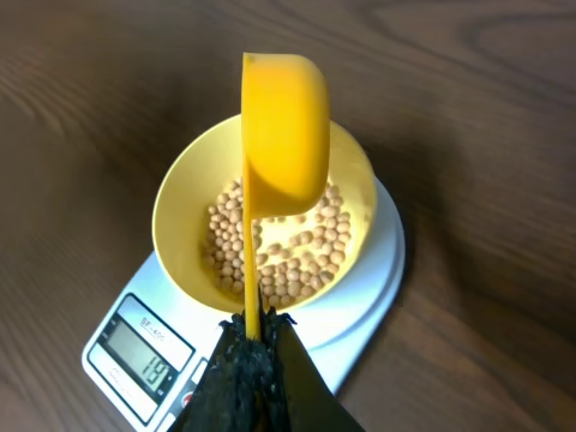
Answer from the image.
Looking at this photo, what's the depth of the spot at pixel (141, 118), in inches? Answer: ~14.3 in
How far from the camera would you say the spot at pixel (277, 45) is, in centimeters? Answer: ~36.4 cm
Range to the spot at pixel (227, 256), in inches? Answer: ~9.1 in
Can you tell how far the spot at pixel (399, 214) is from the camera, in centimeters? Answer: ~27.1 cm
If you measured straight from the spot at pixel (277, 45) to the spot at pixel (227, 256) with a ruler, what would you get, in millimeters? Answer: ~229 mm
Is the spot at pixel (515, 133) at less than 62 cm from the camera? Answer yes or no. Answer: yes
